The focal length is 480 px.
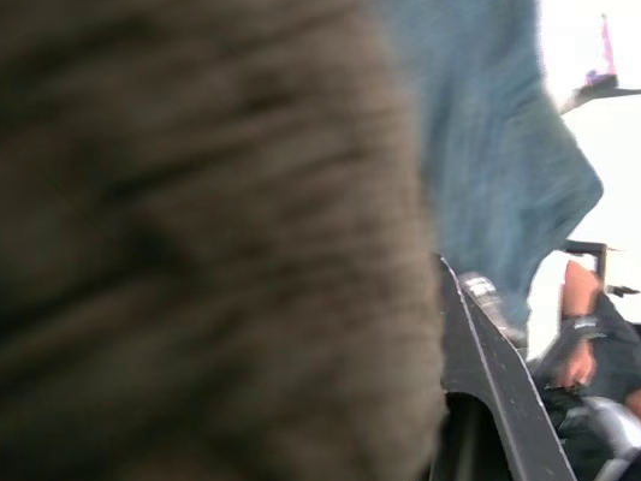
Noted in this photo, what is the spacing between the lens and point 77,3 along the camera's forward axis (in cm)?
5.5

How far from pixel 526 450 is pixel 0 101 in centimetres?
7.5

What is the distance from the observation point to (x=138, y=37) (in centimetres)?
5.8

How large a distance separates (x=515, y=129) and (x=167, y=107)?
7.89 inches

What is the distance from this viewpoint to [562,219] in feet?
0.826

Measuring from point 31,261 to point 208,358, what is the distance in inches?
0.86

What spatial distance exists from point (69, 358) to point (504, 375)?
5.5cm

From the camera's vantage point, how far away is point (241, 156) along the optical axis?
2.35 inches

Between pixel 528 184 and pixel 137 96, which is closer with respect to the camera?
pixel 137 96

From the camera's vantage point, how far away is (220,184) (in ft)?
0.189

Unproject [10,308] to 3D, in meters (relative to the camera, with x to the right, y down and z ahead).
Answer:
(-0.032, 0.007, 0.051)

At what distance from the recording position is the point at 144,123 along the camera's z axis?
5.6 centimetres

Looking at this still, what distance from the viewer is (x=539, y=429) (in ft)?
0.210

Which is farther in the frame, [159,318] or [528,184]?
[528,184]

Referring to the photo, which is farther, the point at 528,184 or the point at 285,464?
the point at 528,184

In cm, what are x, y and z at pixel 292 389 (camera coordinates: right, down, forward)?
(-0.3, 1.7, 5.5)

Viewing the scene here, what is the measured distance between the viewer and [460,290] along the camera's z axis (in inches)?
3.06

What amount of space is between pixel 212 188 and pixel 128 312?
1.7cm

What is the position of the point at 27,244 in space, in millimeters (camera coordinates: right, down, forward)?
(-32, 0, 53)

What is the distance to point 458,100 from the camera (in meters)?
0.186
